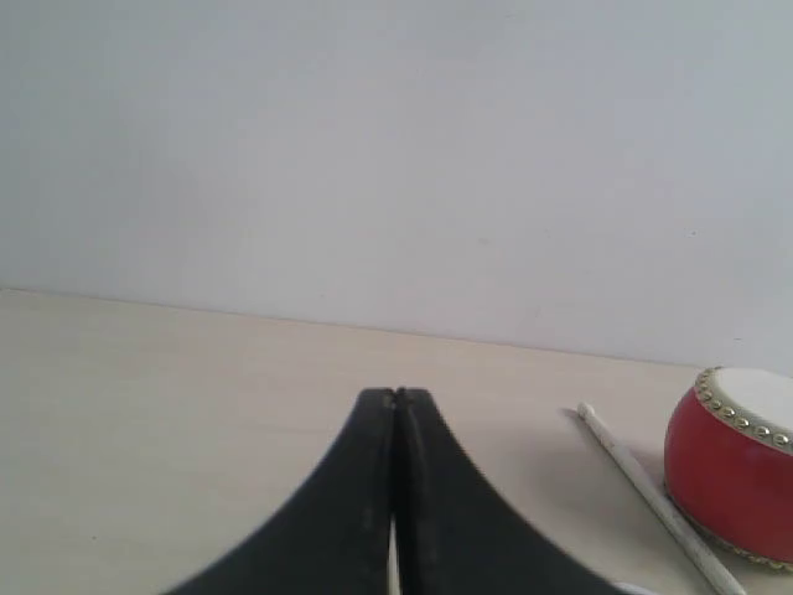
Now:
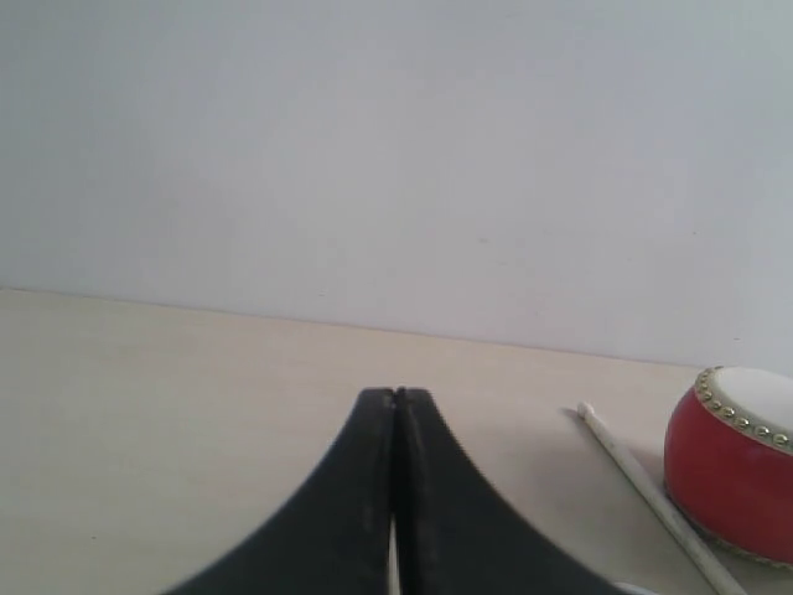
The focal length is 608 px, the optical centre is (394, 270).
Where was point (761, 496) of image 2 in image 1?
[761, 496]
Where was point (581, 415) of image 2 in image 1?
[581, 416]
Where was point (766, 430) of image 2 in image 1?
[766, 431]
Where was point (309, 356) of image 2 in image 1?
[309, 356]
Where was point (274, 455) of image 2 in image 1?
[275, 455]
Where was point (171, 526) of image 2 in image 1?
[172, 525]
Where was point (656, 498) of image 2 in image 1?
[656, 498]
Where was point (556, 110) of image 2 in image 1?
[557, 111]
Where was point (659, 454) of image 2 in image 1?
[659, 454]
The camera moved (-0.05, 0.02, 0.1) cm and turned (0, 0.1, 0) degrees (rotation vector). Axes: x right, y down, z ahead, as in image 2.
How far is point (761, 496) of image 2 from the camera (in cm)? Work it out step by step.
Same point in image 1: (761, 496)
Lens distortion: small
Without the rotation = (761, 496) rotated by (0, -0.1, 0) degrees = (760, 496)
Disparity in x = 760 - 761 = -1 px, too small to triangulate
Depth ≈ 39.0 cm
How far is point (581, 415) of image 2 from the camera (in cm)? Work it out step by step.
Same point in image 1: (581, 416)
Lens distortion: small
Without the rotation = (581, 416) rotated by (0, -0.1, 0) degrees = (580, 416)
Disparity in x = 580 - 581 = -1 px, too small to triangulate
Depth ≈ 59.1 cm
